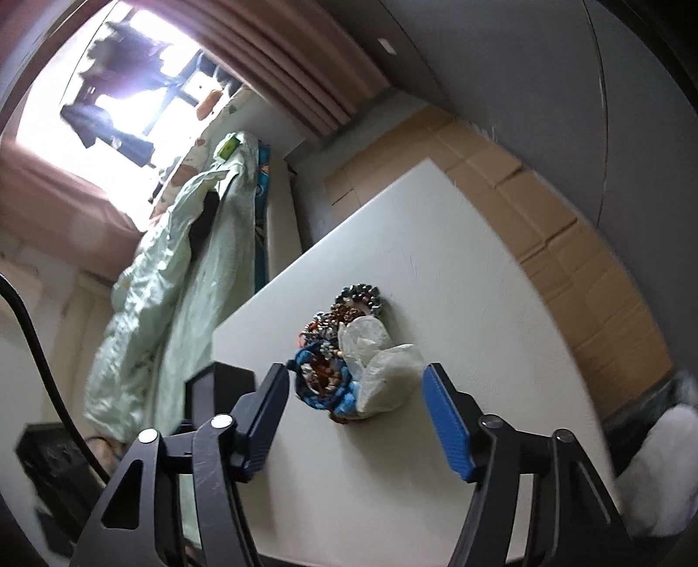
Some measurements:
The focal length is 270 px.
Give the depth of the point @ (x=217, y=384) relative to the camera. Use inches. 10.3
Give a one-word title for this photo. Bedroom
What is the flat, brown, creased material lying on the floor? It looks like flattened cardboard.
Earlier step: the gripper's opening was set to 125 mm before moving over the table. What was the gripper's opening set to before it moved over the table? 125 mm
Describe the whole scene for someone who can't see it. A two-fingered gripper is open over a pale table, with a small pile of beaded items and a crumpled translucent white piece between its fingers. Behind the table is a bed with light green covers beside a bright window, with pinkish curtains and clothes hanging up. Brown cardboard covers part of the floor next to a grey surface.
